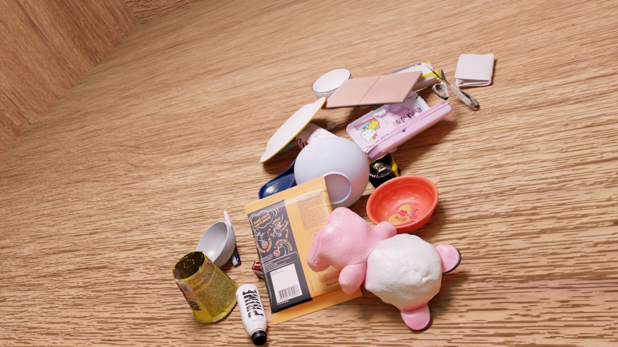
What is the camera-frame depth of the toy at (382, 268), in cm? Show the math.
Edges: (317, 232), (439, 292)
True size across the line of sight ≈ 21.0 cm
Size in the image = √((439 - 317)² + (292 - 232)²) = 136 px
Focal length ≈ 440 px
Distance from the camera = focal length · true size / size in the image = 440 · 21.0 / 136 = 67.9 cm
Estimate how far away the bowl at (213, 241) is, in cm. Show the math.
Edges: (231, 227), (208, 257)
True size across the line of sight ≈ 7.9 cm
Size in the image = √((231 - 208)² + (257 - 227)²) = 38 px
Distance from the camera = focal length · true size / size in the image = 440 · 7.9 / 38 = 91.5 cm
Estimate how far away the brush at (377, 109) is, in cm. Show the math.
Edges: (380, 105), (390, 153)
True size across the line of sight ≈ 11.5 cm
Size in the image = √((390 - 380)² + (153 - 105)²) = 49 px
Distance from the camera = focal length · true size / size in the image = 440 · 11.5 / 49 = 103.3 cm
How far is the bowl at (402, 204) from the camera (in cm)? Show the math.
Edges: (366, 204), (437, 204)
True size across the line of sight ≈ 12.8 cm
Size in the image = 437 - 366 = 71 px
Distance from the camera = focal length · true size / size in the image = 440 · 12.8 / 71 = 79.3 cm
